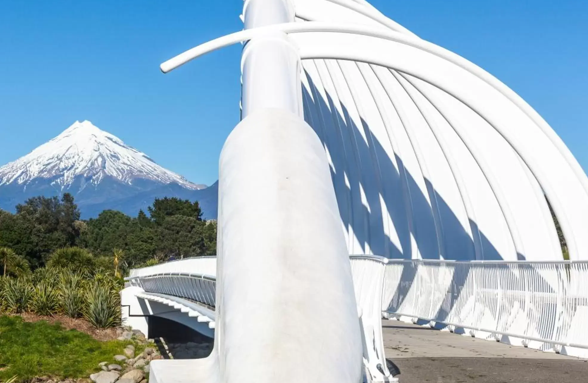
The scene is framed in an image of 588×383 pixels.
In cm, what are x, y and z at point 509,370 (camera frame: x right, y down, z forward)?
(241, 201, 940)

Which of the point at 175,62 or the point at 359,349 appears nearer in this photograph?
the point at 359,349

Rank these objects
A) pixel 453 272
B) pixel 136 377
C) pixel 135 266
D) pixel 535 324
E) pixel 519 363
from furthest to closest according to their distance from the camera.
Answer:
pixel 135 266 > pixel 136 377 > pixel 453 272 > pixel 535 324 > pixel 519 363

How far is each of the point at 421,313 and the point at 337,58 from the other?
18.6 feet

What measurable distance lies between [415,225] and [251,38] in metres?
13.5

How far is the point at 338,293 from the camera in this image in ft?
20.6

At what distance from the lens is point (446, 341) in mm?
12833

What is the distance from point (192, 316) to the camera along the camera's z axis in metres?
18.6

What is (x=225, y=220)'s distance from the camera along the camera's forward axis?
6818mm

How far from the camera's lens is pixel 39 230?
7855 centimetres

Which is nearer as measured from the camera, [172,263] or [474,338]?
[474,338]

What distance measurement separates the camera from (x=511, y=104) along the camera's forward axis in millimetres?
16568

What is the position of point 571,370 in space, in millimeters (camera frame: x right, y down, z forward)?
(3130, 2020, 9501)

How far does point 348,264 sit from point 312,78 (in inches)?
786

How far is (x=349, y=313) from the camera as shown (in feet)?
20.8

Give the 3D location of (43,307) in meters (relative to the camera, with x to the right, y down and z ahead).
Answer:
(-8.38, 3.90, 27.64)

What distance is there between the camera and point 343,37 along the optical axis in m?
16.3

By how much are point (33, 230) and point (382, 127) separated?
5835 centimetres

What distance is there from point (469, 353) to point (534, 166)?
5.56 metres

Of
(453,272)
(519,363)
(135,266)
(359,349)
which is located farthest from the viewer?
(135,266)

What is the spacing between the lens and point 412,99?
21690 mm

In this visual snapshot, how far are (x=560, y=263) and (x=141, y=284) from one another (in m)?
18.7
